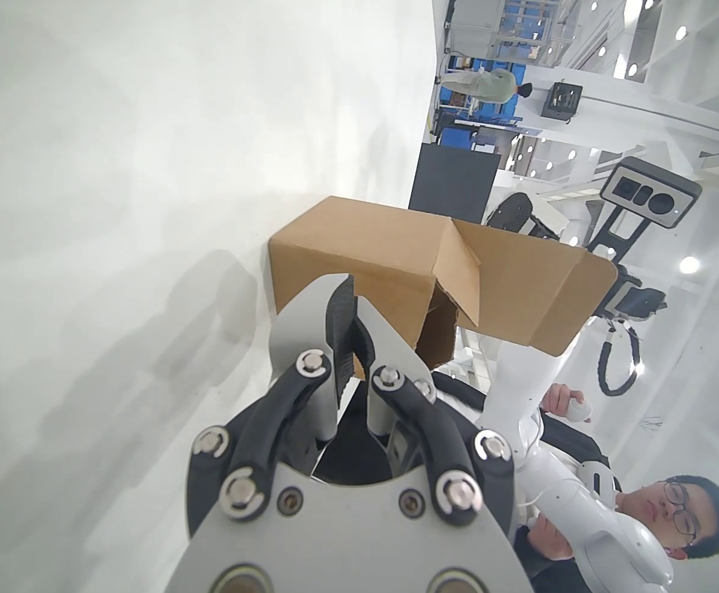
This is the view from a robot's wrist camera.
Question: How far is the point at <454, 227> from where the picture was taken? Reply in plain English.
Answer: The camera sees the point at <454, 227> at a depth of 0.173 meters.

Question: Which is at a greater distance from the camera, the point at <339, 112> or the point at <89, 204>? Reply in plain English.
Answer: Checking the point at <339, 112> against the point at <89, 204>, the farther from the camera turns out to be the point at <339, 112>.

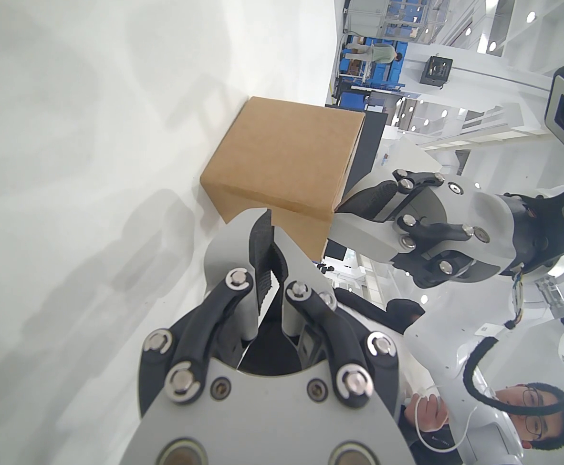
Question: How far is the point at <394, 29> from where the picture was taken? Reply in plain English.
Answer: The camera sees the point at <394, 29> at a depth of 4.553 meters.

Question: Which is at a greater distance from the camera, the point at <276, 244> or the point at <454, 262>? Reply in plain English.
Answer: Checking the point at <276, 244> against the point at <454, 262>, the farther from the camera turns out to be the point at <454, 262>.

